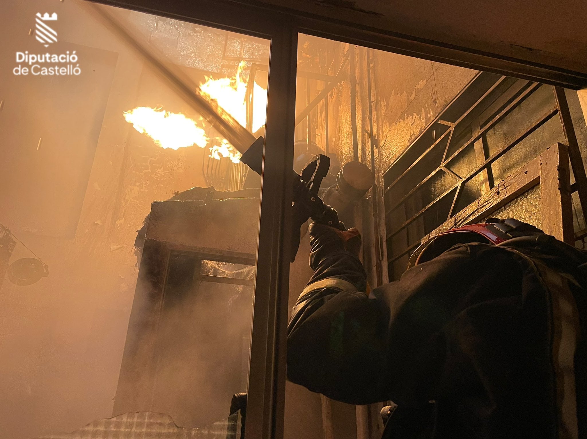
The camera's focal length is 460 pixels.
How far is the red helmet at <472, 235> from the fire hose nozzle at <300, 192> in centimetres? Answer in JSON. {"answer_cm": 35.9}
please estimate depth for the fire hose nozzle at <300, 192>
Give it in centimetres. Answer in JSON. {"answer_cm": 95.4}
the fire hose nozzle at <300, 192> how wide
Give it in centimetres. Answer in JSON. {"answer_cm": 10.6}
